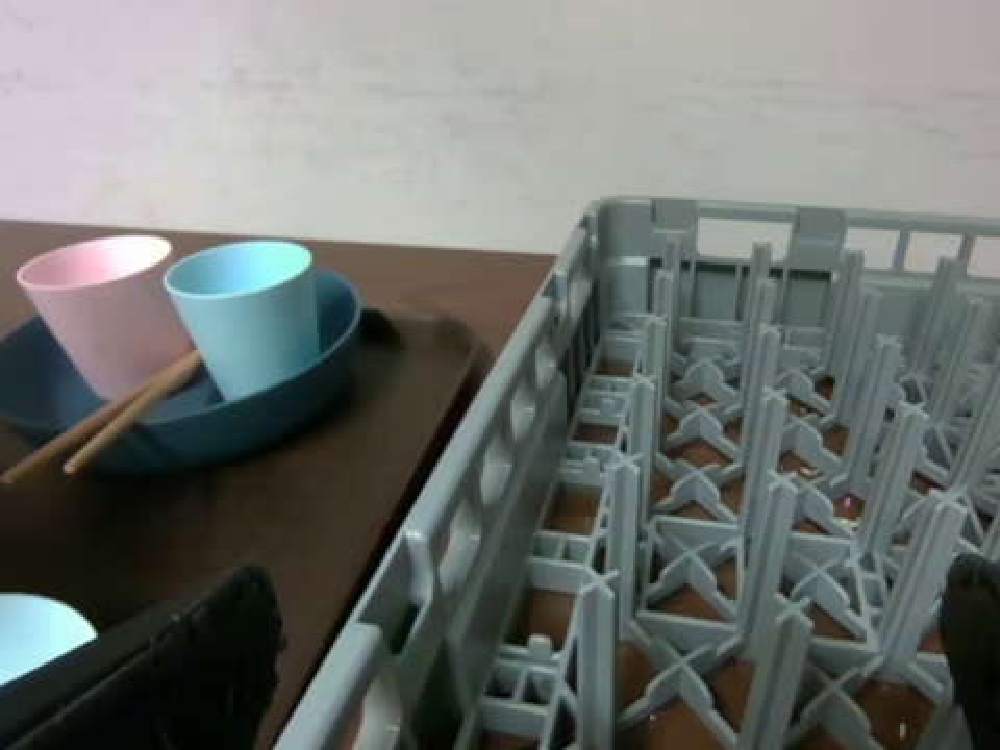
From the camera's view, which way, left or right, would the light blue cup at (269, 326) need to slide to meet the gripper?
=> right
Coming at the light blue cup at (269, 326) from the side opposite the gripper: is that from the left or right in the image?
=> left
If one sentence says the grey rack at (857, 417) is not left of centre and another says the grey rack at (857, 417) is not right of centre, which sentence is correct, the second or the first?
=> the first
